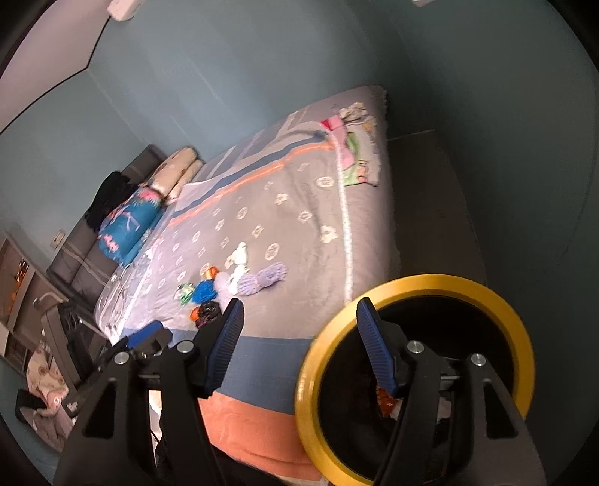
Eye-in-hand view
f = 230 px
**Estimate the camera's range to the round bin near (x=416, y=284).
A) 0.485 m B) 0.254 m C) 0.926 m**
B) 0.254 m

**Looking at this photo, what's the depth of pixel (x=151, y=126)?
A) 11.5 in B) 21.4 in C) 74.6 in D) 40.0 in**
C) 74.6 in

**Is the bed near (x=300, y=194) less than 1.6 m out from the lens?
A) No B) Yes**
B) Yes

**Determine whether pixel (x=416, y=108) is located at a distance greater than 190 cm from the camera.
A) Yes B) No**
B) No

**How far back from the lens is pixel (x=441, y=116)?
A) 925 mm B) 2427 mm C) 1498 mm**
A) 925 mm

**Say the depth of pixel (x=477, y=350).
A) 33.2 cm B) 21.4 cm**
B) 21.4 cm

